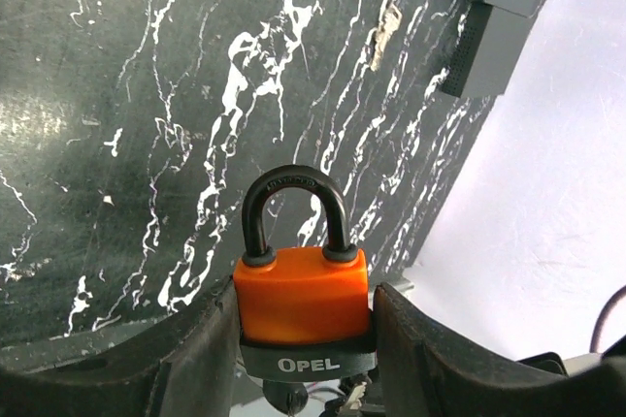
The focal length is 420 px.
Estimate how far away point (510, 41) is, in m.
0.53
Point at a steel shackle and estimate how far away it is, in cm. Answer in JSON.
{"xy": [299, 176], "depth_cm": 12.0}
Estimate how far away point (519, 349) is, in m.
0.68
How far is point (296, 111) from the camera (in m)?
0.33
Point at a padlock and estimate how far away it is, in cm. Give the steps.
Position in the image: (308, 338)
Opposite edges: (289, 165), (311, 381)
Apparent size = √((311 - 289)² + (381 - 165)²) = 217 px
Physical size ≈ 6.8 cm
Distance from the camera = focal length · physical size / apparent size = 420 · 6.8 / 217 = 13.2 cm
